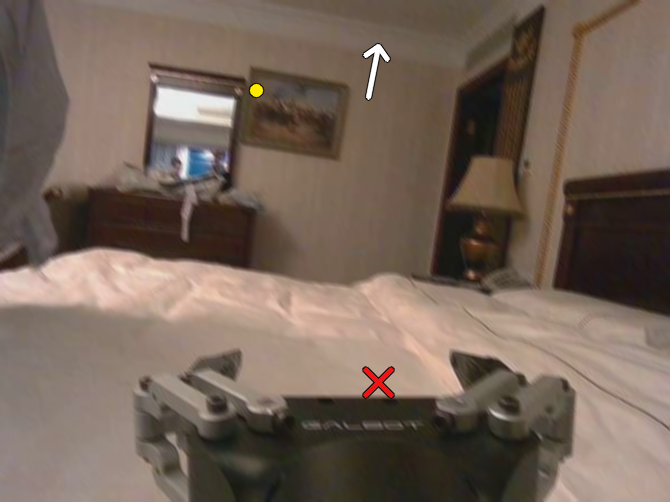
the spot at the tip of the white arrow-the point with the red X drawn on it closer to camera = point with the red X drawn on it
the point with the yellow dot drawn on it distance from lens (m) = 3.62
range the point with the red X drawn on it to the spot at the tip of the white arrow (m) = 3.62
